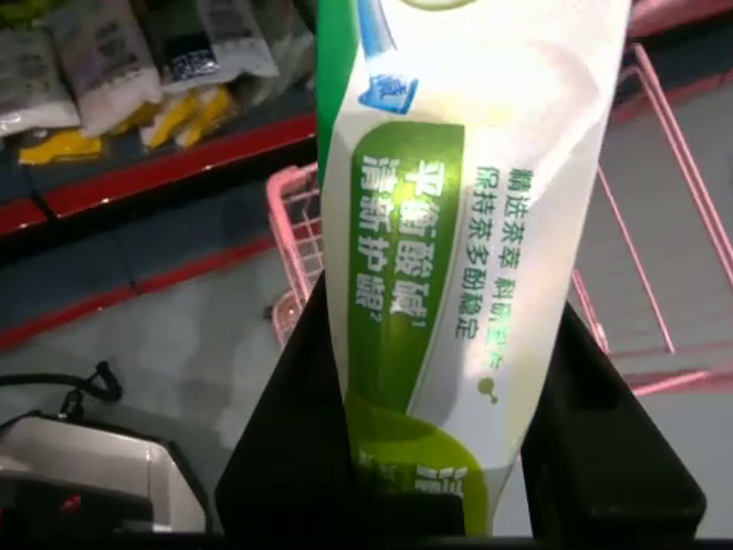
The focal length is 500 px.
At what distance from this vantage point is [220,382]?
113.0cm

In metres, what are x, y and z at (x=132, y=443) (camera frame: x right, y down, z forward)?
(-0.402, 0.291, 0.873)

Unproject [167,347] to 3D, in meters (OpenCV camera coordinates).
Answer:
(-0.439, 0.161, 1.122)

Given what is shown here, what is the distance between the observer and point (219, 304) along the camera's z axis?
114.2cm

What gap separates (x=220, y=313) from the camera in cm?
114.2

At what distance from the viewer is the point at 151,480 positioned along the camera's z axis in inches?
33.70

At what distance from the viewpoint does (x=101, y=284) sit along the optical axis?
1053mm

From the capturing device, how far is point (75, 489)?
833mm

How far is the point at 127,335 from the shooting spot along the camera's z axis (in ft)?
3.650

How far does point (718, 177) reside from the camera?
4.510ft

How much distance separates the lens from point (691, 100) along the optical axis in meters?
1.373
